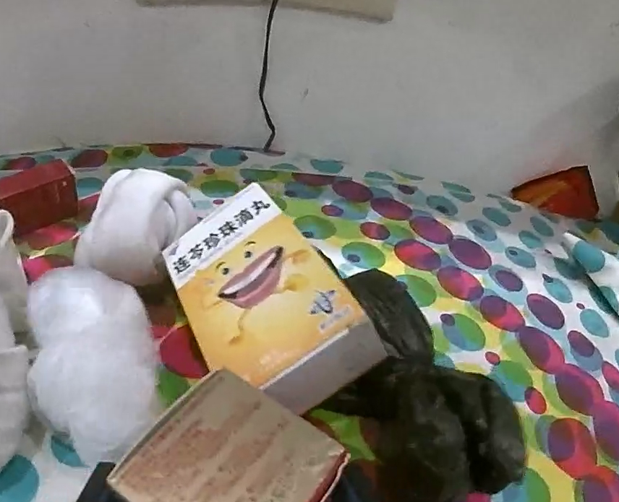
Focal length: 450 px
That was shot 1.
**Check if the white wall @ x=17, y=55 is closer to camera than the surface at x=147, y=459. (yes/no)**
no

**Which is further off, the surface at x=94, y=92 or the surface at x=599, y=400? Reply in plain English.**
Probably the surface at x=94, y=92.

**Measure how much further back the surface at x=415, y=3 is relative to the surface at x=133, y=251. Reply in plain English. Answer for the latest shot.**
About 0.104 m.

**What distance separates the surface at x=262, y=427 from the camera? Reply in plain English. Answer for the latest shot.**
Somewhere near 0.101 m.

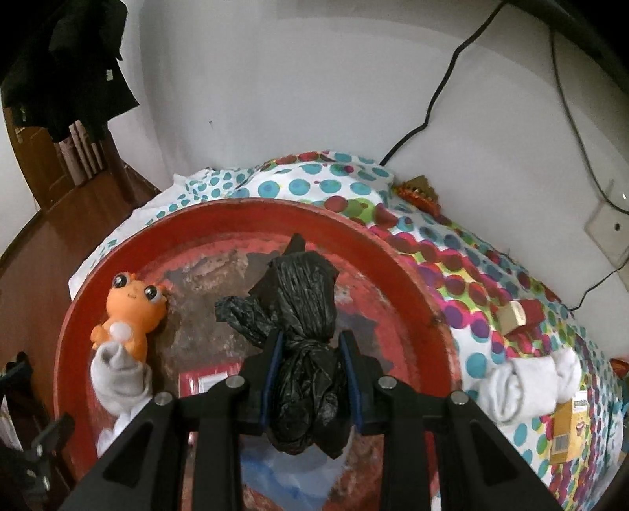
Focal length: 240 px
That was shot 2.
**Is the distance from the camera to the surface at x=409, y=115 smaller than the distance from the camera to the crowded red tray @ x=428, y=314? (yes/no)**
no

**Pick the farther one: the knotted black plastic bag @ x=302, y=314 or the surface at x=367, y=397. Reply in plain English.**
I'd go with the knotted black plastic bag @ x=302, y=314.

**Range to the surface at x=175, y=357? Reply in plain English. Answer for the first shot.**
Estimated at 0.170 m.

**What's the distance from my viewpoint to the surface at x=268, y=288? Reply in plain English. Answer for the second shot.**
0.126 m from the camera.

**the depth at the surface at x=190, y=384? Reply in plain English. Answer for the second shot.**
Somewhere near 0.118 m.

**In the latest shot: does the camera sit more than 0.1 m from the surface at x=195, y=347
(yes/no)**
yes

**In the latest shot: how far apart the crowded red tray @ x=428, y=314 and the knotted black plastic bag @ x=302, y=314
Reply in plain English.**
Around 0.110 m, point to point.

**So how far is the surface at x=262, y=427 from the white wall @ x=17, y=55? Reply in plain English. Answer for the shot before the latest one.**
~0.337 m

